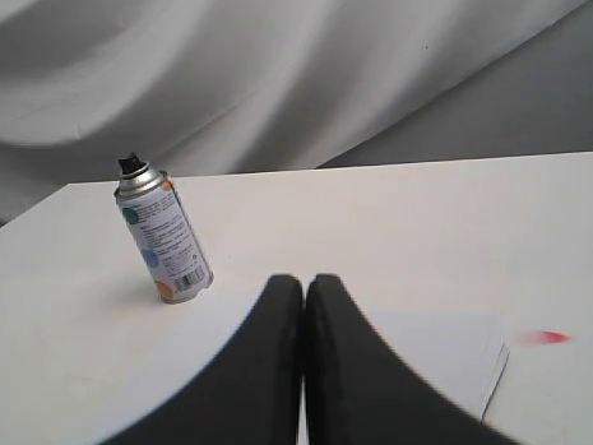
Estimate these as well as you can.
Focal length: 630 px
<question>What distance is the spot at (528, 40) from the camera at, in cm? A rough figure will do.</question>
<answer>Roughly 87 centimeters.</answer>
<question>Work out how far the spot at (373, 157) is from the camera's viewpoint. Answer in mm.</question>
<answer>Close to 1099 millimeters.</answer>
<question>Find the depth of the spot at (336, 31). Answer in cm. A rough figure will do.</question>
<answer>98 centimeters.</answer>
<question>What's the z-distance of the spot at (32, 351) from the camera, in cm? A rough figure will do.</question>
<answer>It's roughly 68 centimeters from the lens.</answer>
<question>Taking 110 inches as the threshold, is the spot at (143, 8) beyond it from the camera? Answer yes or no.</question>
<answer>No</answer>
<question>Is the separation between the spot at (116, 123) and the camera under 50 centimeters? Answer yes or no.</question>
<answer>No</answer>
